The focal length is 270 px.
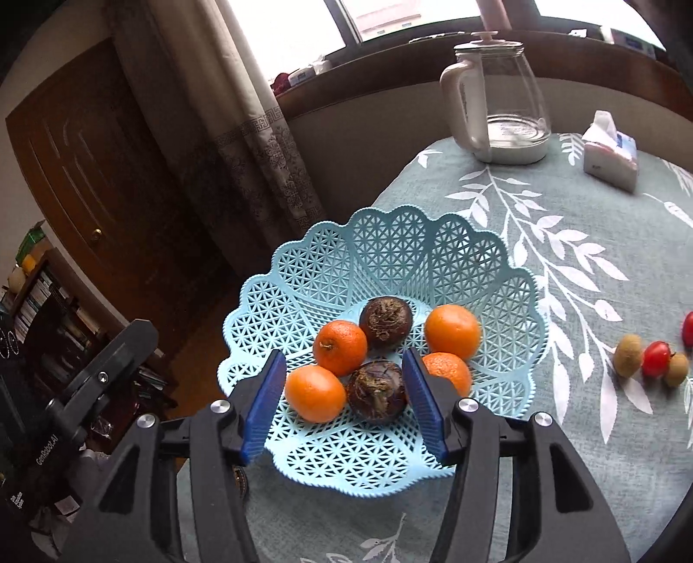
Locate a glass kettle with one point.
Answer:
(498, 108)

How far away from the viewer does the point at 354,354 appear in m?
0.170

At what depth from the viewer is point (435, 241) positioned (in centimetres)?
21.5

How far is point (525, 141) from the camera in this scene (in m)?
0.283

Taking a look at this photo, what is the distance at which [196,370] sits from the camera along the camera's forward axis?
1.335m

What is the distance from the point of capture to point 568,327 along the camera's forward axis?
14.7 centimetres

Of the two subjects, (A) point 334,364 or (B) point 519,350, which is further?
(A) point 334,364

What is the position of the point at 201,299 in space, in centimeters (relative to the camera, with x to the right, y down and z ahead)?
(-93.4, 9.0, 156.2)

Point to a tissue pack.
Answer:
[611,160]

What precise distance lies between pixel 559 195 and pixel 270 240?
106.8 cm

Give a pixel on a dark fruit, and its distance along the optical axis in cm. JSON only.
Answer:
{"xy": [377, 390], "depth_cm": 14.7}

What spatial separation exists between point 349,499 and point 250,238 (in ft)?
4.405

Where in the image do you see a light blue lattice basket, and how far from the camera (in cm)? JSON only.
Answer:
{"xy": [390, 234], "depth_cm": 23.4}

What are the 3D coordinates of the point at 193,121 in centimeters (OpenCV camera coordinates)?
(-67.8, -73.7, 88.7)

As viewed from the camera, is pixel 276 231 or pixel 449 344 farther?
pixel 276 231

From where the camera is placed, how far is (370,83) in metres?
0.573

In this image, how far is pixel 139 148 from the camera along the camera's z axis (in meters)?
0.983

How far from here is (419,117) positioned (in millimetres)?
582

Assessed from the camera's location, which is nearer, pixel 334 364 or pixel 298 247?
pixel 334 364

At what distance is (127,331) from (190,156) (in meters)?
1.299

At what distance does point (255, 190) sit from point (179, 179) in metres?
0.577
